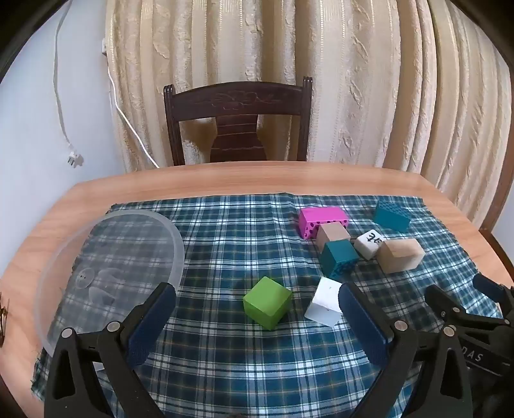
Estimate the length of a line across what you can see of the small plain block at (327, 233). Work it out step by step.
Real size ≈ 3.7 cm
Opposite edges: (315, 239), (344, 227)
Size in pixels = √((344 − 315)² + (239 − 227)²) = 31 px
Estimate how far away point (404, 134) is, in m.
0.56
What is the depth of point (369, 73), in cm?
44.1
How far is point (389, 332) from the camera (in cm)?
5.6
